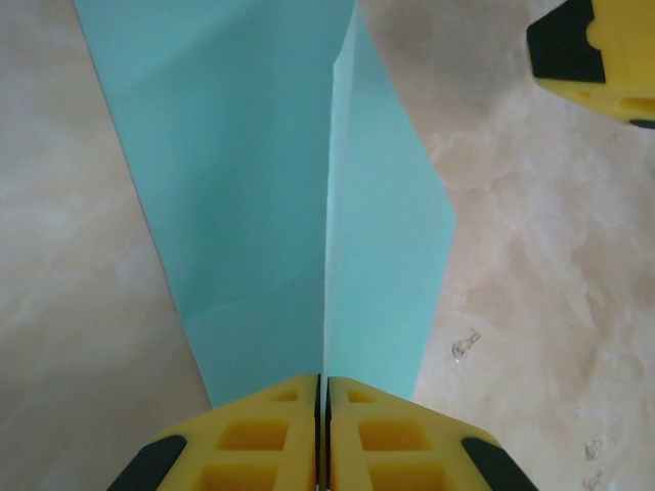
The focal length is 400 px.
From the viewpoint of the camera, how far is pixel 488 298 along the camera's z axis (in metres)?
0.15

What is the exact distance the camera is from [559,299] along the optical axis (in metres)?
0.16

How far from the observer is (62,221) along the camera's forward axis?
0.320 ft

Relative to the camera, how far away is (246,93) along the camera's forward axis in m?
0.12

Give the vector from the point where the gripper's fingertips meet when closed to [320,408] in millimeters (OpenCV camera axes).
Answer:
(-1, -2, -13)

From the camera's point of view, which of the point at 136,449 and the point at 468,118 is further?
the point at 468,118

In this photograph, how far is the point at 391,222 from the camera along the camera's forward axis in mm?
136

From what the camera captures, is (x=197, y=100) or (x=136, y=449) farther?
(x=197, y=100)

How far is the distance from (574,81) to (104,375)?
13.4cm

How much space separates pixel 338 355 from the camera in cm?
11.9

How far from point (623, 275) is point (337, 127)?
152 mm

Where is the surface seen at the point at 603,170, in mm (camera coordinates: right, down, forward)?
(138, -38, 194)

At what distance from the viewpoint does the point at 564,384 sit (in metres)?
0.15

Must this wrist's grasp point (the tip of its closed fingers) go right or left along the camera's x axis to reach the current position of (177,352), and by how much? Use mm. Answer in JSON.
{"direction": "left", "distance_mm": 37}

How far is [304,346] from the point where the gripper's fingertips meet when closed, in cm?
2.1

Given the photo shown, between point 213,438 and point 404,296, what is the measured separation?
0.273 ft

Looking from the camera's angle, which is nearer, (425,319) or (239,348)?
(239,348)

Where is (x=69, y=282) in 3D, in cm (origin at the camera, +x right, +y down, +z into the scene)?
(-6.0, 0.8, 9.5)

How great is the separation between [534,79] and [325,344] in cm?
9.0

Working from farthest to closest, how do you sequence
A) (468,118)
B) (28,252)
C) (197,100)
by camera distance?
(468,118)
(197,100)
(28,252)

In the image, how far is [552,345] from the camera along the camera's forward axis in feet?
0.51

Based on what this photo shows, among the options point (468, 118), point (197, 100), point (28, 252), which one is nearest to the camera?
point (28, 252)

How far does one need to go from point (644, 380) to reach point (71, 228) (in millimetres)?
226

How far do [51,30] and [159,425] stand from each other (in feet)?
0.35

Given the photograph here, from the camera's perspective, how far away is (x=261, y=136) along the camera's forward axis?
0.12 meters

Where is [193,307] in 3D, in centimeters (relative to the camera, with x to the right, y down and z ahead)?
(-3.3, 1.5, 10.5)

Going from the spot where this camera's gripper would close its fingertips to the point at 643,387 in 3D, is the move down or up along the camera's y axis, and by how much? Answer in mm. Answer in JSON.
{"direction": "down", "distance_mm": 26}
